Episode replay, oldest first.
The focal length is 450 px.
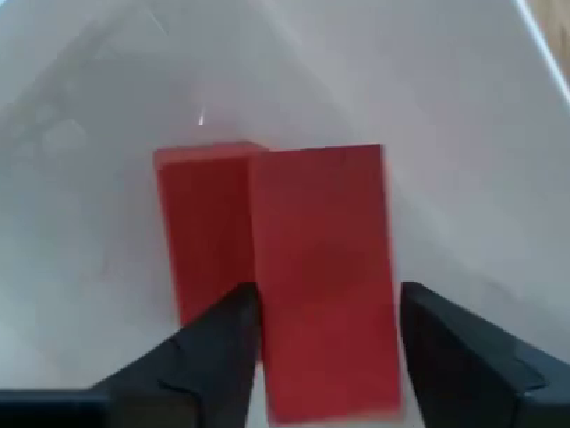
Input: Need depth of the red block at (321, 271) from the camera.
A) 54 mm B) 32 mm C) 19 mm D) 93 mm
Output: D
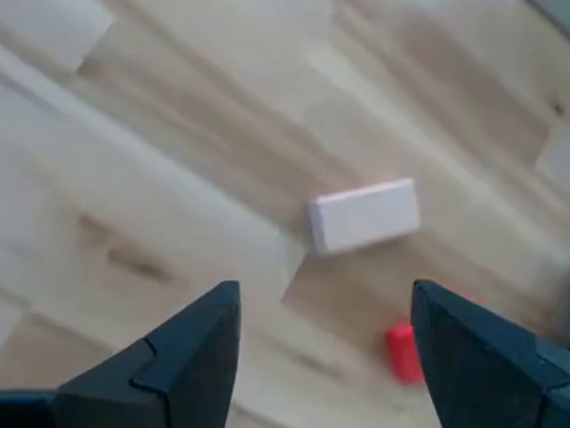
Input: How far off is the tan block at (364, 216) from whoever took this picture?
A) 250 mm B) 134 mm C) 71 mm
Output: A
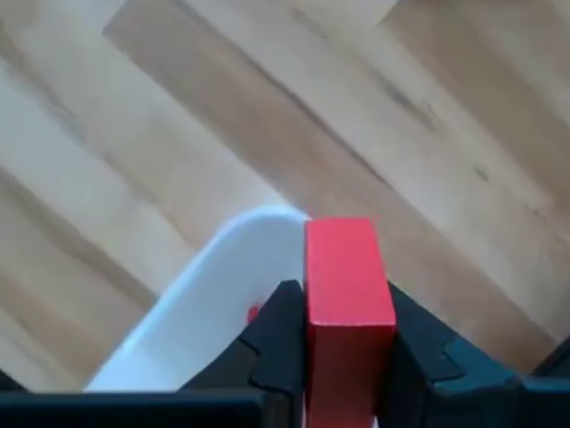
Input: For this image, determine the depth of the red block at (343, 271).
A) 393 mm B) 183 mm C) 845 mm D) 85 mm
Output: D
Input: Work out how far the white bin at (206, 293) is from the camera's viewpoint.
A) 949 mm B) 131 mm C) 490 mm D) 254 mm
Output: D
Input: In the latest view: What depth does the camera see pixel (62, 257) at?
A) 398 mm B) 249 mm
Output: B
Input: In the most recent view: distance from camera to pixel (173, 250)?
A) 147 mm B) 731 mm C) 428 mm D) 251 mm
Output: D
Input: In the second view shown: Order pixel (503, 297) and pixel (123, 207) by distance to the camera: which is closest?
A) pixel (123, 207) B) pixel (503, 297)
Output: A
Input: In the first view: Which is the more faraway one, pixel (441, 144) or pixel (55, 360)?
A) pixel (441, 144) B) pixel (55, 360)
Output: A
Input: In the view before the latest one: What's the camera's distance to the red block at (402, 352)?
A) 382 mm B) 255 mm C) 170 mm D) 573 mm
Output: B
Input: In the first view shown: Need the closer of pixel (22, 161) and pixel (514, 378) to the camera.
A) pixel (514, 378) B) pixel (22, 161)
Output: A
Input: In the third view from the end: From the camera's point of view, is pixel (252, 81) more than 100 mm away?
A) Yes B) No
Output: A
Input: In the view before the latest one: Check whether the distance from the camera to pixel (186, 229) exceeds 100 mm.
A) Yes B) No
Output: A
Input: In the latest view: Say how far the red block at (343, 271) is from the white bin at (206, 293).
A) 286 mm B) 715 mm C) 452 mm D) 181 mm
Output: D
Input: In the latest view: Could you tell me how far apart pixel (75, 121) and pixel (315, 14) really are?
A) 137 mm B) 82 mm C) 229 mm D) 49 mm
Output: A
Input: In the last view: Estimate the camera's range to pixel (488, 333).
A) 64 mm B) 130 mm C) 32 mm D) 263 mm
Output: D
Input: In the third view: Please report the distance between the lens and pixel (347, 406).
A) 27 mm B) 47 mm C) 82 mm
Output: C
